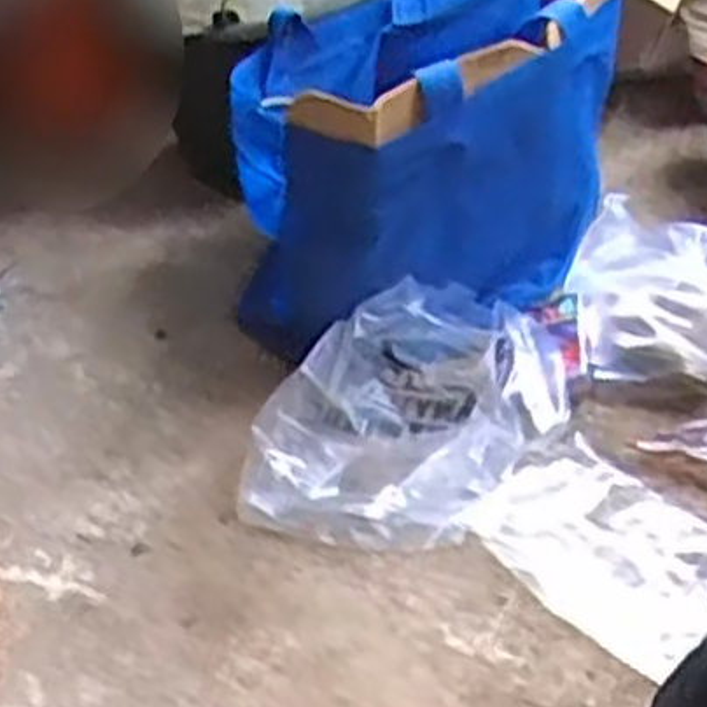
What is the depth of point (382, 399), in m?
0.831
